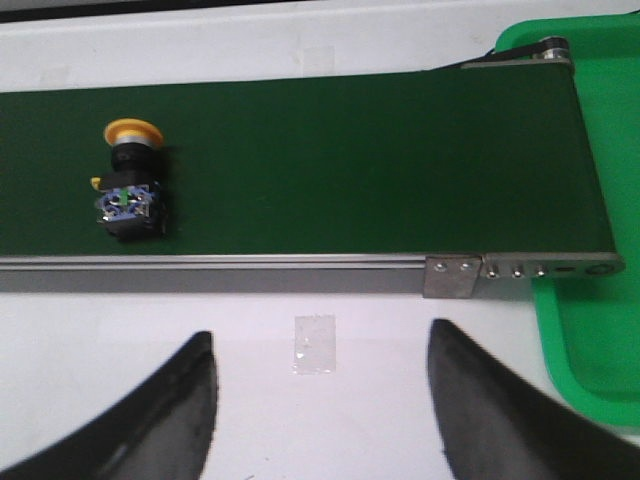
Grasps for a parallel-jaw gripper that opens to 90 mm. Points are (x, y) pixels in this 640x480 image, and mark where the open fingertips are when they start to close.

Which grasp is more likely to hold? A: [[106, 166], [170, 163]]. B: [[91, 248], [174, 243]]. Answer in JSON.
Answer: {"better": "A", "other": "slips"}

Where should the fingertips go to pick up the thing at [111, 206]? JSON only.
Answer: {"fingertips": [[96, 191], [177, 182]]}

